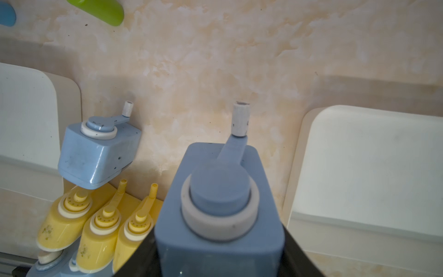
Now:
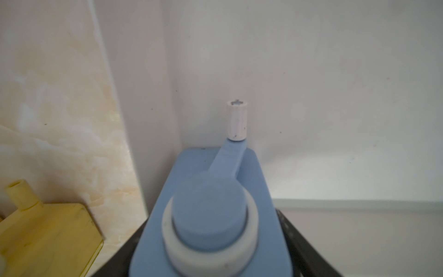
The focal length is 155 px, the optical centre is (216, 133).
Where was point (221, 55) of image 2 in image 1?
[325, 146]
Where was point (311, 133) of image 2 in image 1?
[362, 185]
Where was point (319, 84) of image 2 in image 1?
[367, 164]
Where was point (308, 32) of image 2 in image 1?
[363, 144]
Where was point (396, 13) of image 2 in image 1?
[399, 142]
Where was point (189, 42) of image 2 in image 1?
[313, 140]
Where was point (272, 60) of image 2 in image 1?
[347, 151]
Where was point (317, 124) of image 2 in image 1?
[365, 181]
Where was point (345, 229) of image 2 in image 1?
[382, 244]
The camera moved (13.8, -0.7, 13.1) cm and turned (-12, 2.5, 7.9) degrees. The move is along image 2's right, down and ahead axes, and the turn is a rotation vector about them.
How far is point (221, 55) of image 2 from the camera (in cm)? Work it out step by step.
Match in image 1: (325, 146)
Lens distortion: small, but non-square pixels can throw off triangulation
Depth ≈ 8.8 cm
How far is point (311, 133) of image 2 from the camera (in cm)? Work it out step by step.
Match in image 1: (362, 185)
Lens distortion: small
Without the rotation = (362, 185) rotated by (12, -2.5, -7.9) degrees = (348, 131)
Disparity in x = 348 - 311 = 37 px
Pixels from centre = 348 - 216 = 132 px
Depth = (focal length · move right - pixels from centre · move ahead) / disparity = (155 · 13.8 - 132 · 13.1) / 37 = (2139 - 1729.2) / 37 = 409.8 / 37 = 11.1 cm
